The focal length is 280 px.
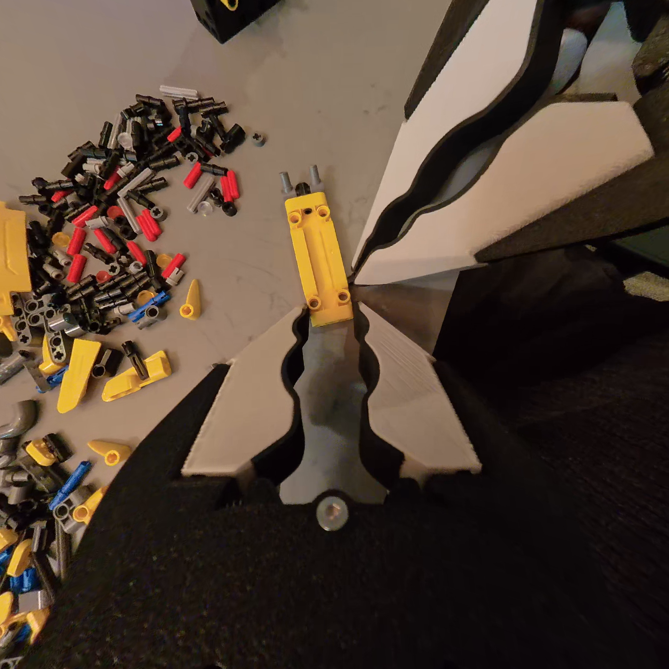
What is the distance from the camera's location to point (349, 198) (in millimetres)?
165

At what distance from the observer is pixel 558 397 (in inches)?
6.68

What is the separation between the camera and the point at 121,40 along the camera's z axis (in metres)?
0.181

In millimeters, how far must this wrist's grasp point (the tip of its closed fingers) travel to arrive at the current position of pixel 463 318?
151

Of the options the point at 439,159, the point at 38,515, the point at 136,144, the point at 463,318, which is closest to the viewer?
the point at 439,159

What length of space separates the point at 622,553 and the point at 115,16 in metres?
0.402

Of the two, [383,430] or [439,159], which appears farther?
[439,159]

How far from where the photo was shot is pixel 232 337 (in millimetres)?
156

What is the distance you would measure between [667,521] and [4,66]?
430 mm

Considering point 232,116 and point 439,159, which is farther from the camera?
point 232,116

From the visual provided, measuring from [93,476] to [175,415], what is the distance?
122mm

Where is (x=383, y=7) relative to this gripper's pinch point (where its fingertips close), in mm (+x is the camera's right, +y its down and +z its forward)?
(32, -196, 29)

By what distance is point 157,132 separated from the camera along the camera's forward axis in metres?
0.169

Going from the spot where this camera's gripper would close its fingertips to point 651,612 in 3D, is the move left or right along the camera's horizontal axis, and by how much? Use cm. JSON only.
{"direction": "right", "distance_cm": 11.3}

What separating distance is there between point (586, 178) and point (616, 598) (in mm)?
153

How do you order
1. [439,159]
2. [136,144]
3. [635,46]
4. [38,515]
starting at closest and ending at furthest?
1. [635,46]
2. [439,159]
3. [38,515]
4. [136,144]

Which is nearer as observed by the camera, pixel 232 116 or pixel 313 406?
pixel 313 406

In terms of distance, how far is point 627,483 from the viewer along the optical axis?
0.128 m

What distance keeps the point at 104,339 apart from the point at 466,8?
20.8 cm

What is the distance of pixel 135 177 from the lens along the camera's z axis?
16.4 cm

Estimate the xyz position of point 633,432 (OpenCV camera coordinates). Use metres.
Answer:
(0.149, 0.049, 0.139)

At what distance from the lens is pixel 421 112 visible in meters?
0.098

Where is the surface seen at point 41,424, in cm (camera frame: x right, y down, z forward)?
(-15.7, 4.8, 15.0)

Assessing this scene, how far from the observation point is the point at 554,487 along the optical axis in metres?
0.143

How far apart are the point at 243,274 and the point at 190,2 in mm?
189

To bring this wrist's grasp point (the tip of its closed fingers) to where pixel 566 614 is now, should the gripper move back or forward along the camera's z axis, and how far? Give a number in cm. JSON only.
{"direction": "back", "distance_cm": 11.2}

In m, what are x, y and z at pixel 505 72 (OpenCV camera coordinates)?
(0.047, -0.072, 0.078)
